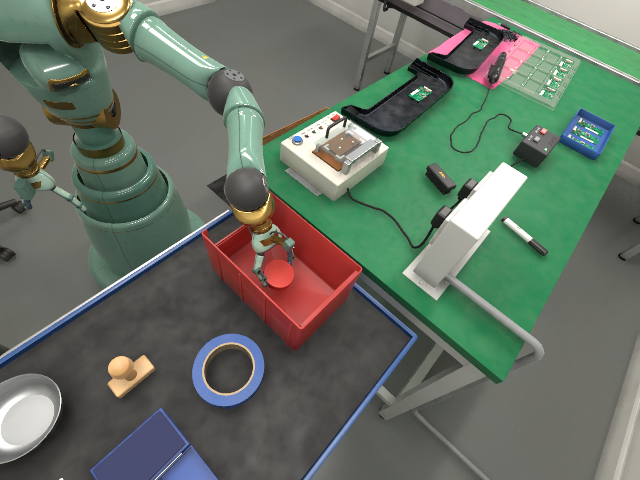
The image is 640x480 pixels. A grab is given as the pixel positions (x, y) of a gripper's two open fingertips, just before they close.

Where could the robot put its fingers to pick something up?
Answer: [[464, 197], [500, 220]]

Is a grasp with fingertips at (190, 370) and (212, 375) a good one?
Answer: Yes

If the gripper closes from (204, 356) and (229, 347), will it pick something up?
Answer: No

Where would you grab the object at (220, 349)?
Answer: [[188, 388], [214, 377]]

